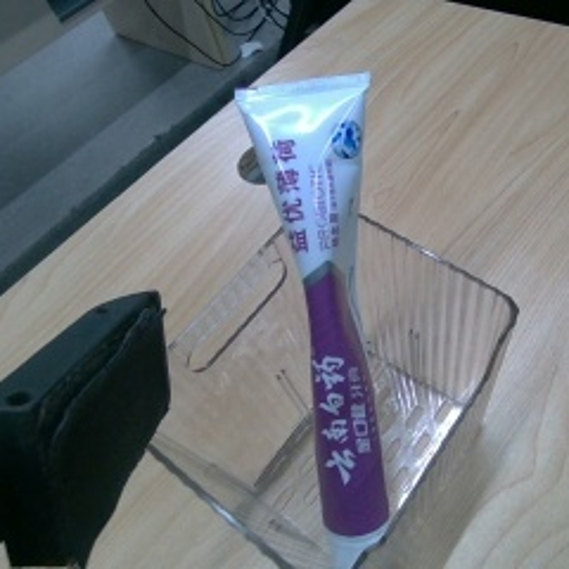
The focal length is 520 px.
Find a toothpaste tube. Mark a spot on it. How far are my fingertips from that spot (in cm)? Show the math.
Where the fingertips would meet: pixel (376, 318), depth ~ 11.4 cm
Toothpaste tube: pixel (302, 114), depth ~ 17.0 cm
Ahead = object depth - fingertip depth = 17.0 - 11.4 = 5.6 cm
Right of the fingertips ~ -2.0 cm
Down from the fingertips ~ -6.4 cm
Distance = sqrt(ahead**2 + right**2 + down**2) = sqrt(5.6**2 + (-2.0)**2 + (-6.4)**2) = 8.7 cm
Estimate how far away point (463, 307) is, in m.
0.194
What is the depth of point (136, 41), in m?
1.776
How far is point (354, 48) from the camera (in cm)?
46.2
